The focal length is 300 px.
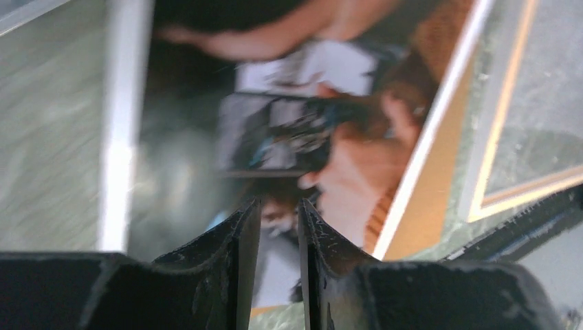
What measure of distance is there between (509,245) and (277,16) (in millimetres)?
528

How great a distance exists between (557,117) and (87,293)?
550mm

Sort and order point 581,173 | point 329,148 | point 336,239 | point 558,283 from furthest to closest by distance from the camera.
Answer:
1. point 558,283
2. point 581,173
3. point 329,148
4. point 336,239

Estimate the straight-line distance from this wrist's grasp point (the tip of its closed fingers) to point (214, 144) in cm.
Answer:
10.8

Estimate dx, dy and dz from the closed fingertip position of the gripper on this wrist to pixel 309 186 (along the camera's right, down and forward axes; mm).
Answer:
(24, 2, 138)

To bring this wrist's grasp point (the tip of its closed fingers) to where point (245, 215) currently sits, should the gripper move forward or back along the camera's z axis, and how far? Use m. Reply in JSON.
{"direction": "back", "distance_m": 0.037}

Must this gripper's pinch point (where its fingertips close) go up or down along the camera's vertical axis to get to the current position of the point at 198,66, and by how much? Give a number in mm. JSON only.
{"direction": "up", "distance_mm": 89}

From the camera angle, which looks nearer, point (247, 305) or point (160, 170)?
point (247, 305)

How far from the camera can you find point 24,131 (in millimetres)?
186

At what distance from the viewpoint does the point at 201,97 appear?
21.8cm

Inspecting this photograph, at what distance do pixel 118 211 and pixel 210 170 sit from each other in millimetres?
76

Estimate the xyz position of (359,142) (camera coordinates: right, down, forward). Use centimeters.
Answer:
(6.6, -2.4, 28.9)

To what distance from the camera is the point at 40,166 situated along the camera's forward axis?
196mm

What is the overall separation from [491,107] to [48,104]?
427mm

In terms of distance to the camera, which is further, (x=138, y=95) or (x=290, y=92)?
(x=290, y=92)

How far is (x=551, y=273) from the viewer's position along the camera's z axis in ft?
2.043

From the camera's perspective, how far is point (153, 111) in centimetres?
21.0

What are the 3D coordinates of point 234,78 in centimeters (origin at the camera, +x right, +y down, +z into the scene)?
(-4.2, -6.6, 22.1)

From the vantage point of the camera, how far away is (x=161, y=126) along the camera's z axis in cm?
21.5

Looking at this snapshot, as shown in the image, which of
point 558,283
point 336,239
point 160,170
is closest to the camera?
point 336,239

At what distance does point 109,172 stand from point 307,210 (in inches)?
6.63

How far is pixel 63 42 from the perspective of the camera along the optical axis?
0.176 metres

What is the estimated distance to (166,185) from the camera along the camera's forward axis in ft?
0.769

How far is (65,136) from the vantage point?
19.5cm

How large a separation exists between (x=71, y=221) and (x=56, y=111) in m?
0.082

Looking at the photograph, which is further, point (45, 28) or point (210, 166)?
point (210, 166)

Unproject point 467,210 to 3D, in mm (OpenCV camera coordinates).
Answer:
(231, 57, 385)
